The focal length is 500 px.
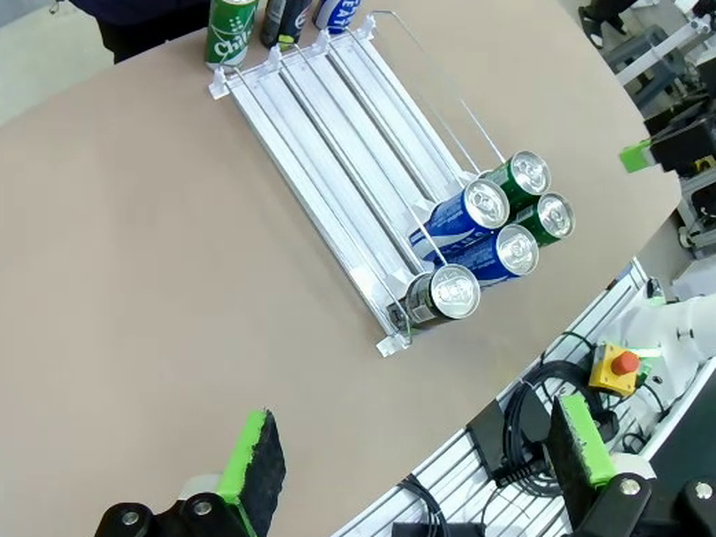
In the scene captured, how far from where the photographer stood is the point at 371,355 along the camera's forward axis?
0.550m

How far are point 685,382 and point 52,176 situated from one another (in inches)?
40.90

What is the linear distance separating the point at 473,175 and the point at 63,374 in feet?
1.807

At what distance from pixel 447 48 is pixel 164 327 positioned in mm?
558

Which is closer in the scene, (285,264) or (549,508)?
(285,264)

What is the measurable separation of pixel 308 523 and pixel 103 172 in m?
0.442

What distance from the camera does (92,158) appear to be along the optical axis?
49.6 centimetres

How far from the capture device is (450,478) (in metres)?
0.696

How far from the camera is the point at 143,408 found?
1.504 feet

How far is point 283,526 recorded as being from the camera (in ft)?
1.552

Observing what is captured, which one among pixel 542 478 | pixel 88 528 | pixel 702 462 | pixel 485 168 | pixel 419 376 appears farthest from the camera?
pixel 702 462

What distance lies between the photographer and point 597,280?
68.7cm

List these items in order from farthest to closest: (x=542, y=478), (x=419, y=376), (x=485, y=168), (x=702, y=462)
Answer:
1. (x=702, y=462)
2. (x=542, y=478)
3. (x=485, y=168)
4. (x=419, y=376)

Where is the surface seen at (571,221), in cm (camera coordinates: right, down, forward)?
(23.0, -5.1, 50.4)

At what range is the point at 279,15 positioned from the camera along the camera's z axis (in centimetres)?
53.8

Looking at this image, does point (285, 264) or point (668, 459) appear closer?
point (285, 264)

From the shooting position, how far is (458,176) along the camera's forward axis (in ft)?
2.085

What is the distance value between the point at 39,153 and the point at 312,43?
376mm

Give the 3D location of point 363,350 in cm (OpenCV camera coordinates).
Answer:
(0.6, 9.1, 54.8)

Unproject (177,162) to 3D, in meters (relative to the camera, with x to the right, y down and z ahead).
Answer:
(-0.202, -0.119, 0.528)

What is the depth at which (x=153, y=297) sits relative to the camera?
487mm

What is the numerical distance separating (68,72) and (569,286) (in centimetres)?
160.1

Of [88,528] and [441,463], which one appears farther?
[441,463]
